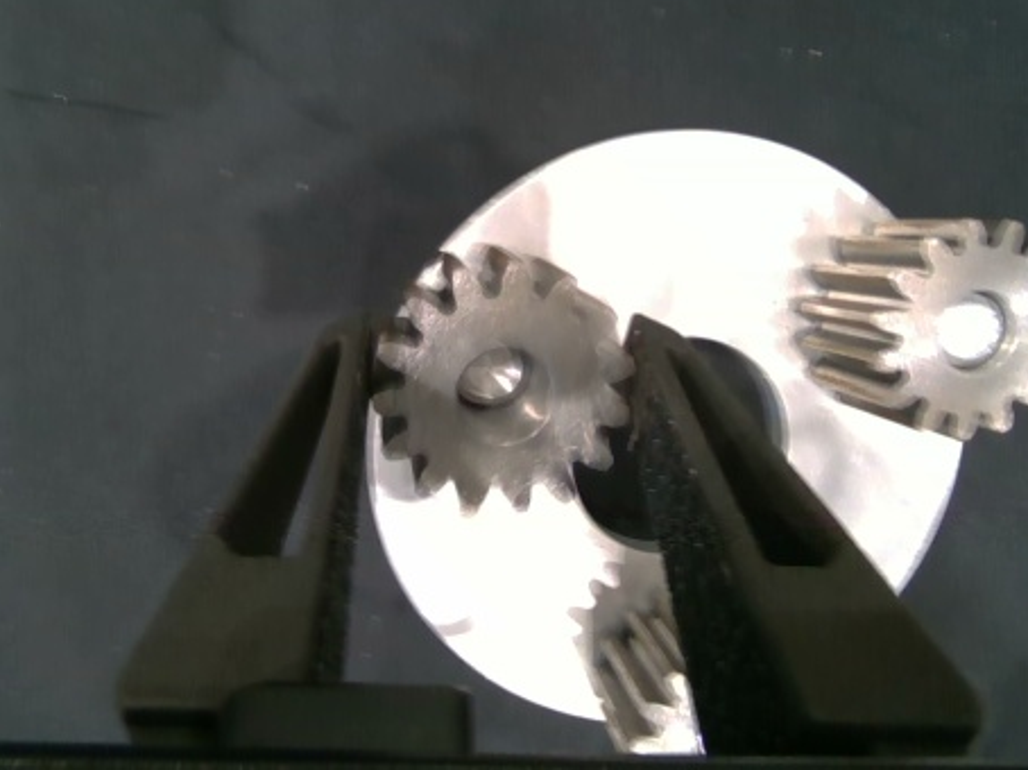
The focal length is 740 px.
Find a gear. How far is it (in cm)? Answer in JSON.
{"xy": [940, 320], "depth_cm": 13.2}
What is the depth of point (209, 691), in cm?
6.5
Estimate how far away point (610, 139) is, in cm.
15.8
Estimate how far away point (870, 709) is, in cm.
6.3
